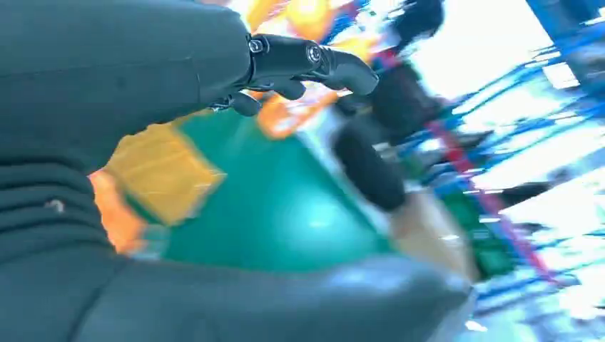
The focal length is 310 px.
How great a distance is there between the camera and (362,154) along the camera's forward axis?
0.822 meters
